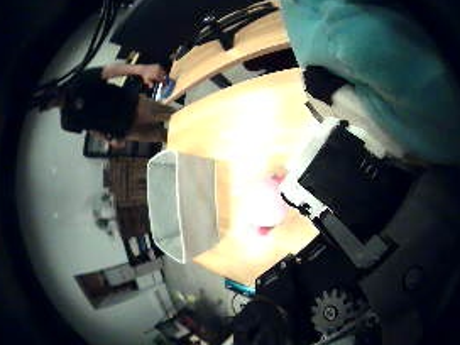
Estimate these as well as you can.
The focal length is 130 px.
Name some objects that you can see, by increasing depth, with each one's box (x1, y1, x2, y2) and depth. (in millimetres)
- pink object: [247, 176, 288, 235], 269 mm
- white plastic bin: [147, 151, 218, 264], 323 mm

